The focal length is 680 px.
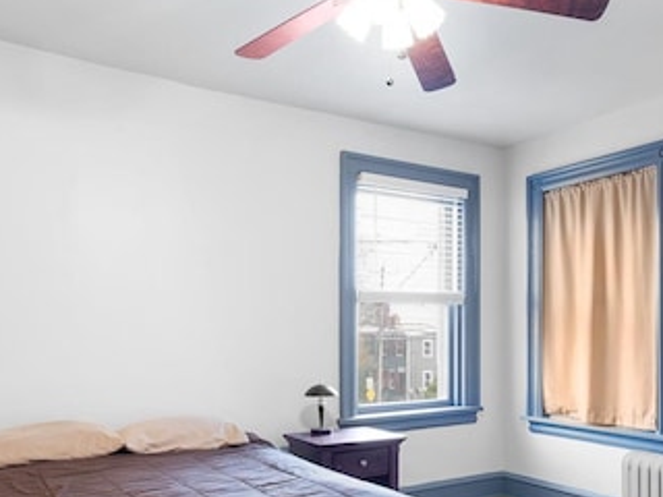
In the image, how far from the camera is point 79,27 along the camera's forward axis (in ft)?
11.4

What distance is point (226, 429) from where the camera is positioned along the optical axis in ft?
11.8

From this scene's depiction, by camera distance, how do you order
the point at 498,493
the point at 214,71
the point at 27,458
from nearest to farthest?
1. the point at 27,458
2. the point at 214,71
3. the point at 498,493

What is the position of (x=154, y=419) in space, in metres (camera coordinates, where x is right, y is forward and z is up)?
(-0.92, 3.65, -0.91)

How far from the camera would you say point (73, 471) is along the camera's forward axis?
9.92ft

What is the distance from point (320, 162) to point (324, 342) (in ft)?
3.80

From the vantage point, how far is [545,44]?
3.36 meters

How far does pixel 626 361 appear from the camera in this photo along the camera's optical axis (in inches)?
160

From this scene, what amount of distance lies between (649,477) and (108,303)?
10.3 ft

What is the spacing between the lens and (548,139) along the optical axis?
4872 millimetres

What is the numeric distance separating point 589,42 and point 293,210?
1.98m

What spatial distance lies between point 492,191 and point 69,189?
2.92 m

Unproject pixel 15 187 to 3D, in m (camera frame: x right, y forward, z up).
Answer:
(-1.54, 3.65, 0.28)

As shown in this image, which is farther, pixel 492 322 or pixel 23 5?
pixel 492 322

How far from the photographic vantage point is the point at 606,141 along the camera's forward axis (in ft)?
14.4

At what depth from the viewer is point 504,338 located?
5107 mm

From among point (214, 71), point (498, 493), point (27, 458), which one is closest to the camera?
point (27, 458)

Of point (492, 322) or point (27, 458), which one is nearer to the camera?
point (27, 458)

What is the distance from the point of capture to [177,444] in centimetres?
345

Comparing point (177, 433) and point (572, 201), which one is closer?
point (177, 433)

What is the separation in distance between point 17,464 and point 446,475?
279cm

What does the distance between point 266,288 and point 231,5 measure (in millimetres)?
1708

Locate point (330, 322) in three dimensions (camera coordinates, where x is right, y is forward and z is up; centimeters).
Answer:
(0, 443, -48)
